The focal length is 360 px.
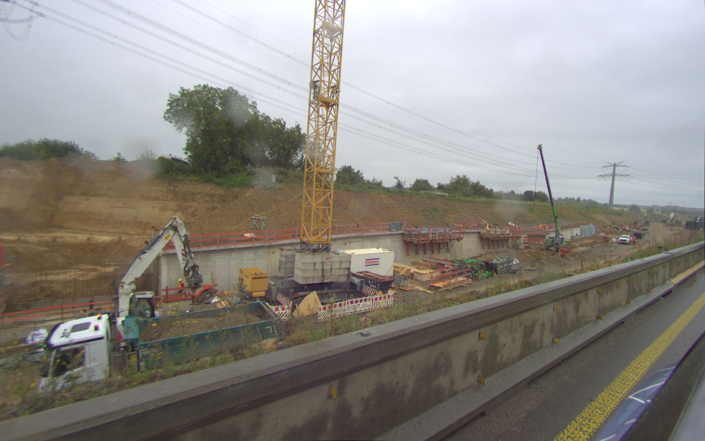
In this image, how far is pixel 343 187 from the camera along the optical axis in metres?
57.1

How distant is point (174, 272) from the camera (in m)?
31.1

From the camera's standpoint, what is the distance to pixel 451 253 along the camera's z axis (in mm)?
55831

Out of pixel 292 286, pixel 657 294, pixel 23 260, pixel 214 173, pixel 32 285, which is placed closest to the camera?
pixel 657 294

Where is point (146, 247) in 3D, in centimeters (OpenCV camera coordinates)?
(-1000, 149, 1808)

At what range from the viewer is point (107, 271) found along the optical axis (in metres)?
35.6

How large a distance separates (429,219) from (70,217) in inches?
1988

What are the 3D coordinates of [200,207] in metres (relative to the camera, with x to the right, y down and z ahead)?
(-19.30, -1.16, 47.69)

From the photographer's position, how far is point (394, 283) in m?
33.4

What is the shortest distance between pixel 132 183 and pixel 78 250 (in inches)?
522

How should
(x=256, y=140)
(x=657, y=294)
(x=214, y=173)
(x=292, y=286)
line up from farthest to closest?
(x=256, y=140)
(x=214, y=173)
(x=292, y=286)
(x=657, y=294)

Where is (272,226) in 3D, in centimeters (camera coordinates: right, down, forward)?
(-850, 114, 4109)

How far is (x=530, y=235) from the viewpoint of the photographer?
248 feet

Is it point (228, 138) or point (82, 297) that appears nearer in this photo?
point (82, 297)

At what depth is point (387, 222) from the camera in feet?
153

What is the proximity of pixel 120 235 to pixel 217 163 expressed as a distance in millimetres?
20356

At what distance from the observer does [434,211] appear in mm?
63748

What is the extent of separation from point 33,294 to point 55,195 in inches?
891

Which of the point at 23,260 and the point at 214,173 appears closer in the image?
the point at 23,260

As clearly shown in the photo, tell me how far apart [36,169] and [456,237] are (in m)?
56.6

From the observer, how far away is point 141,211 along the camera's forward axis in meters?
46.9

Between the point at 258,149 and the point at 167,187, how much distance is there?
16867 millimetres

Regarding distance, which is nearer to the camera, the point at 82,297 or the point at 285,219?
the point at 82,297
